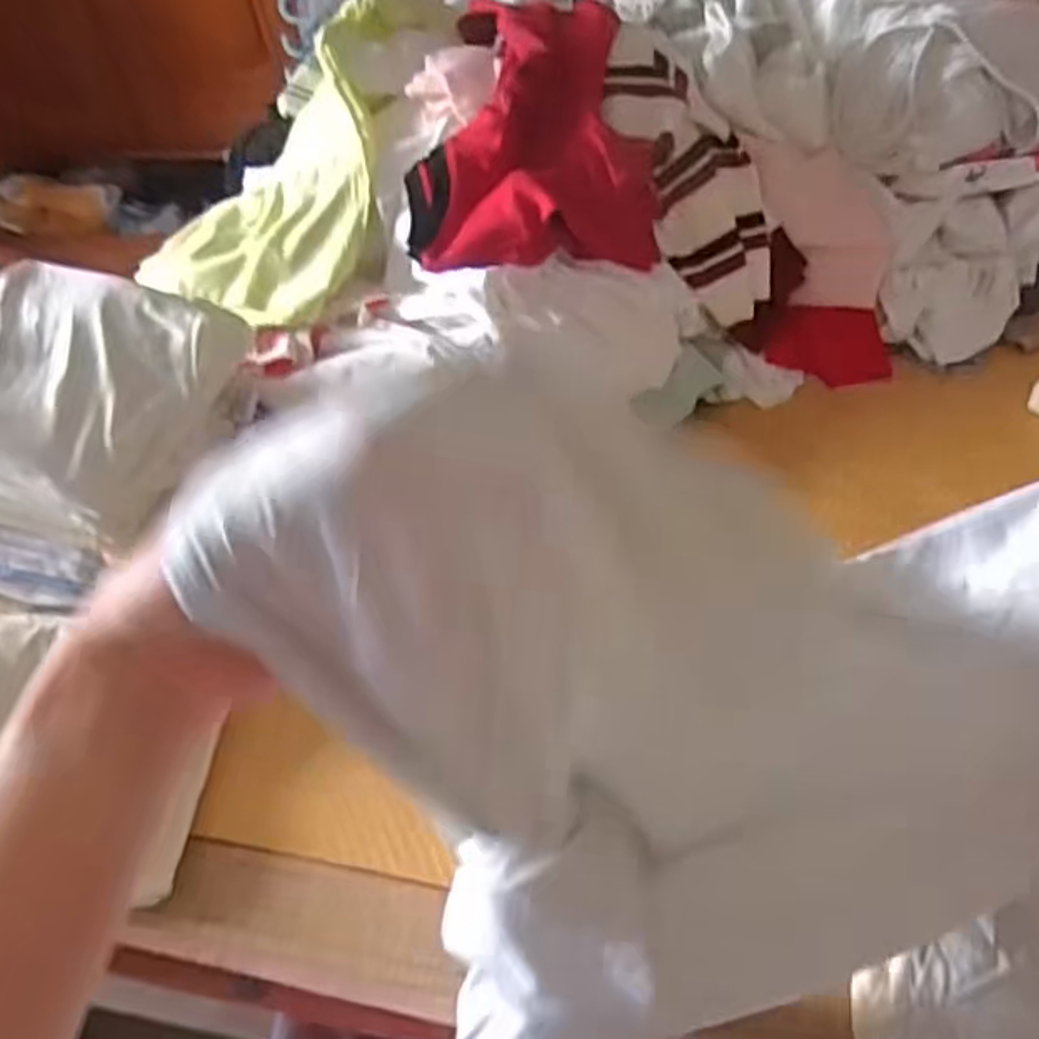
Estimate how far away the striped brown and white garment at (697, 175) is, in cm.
84.5
